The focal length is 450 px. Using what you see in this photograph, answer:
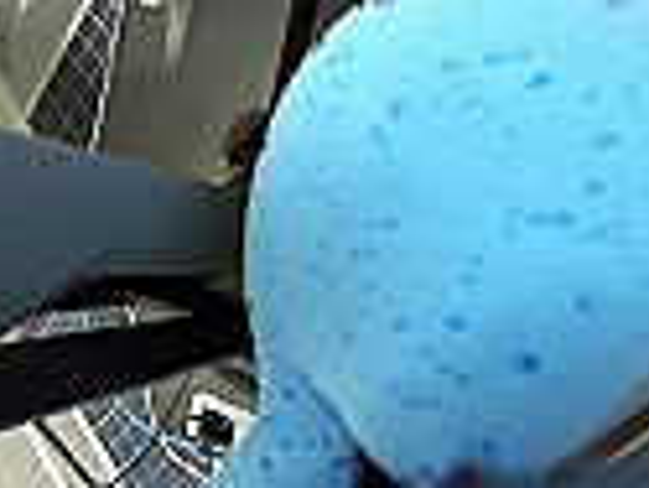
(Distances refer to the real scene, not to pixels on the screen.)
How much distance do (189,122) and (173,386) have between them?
0.275m

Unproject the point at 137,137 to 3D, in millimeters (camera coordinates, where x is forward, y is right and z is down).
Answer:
(503, -207, -118)

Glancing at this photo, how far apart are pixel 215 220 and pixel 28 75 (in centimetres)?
107.9

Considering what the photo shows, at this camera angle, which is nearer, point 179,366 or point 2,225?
point 2,225

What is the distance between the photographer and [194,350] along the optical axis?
0.176 metres

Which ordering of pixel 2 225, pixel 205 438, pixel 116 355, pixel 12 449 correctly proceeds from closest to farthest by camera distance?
pixel 2 225, pixel 116 355, pixel 205 438, pixel 12 449

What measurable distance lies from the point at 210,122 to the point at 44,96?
2.598 ft

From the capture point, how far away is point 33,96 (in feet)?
3.342

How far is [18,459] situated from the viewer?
875mm

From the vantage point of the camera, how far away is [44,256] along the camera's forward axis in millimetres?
104

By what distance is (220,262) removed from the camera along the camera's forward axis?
15.9 cm

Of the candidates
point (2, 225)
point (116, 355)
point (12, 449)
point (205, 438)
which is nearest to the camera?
point (2, 225)

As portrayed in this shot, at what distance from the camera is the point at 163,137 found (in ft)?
1.596

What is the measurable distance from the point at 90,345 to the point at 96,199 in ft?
0.186

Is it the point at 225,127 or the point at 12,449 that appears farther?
the point at 12,449

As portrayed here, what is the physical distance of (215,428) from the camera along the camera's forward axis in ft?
1.442

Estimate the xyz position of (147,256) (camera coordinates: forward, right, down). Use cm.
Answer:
(13.2, -5.1, 0.4)

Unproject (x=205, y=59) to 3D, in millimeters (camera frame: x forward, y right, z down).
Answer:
(467, -123, -189)

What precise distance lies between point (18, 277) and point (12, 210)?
15 millimetres

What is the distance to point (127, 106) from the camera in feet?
1.680

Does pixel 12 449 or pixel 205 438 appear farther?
pixel 12 449

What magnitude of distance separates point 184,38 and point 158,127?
0.096 meters

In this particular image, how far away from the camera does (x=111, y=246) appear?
0.394 feet
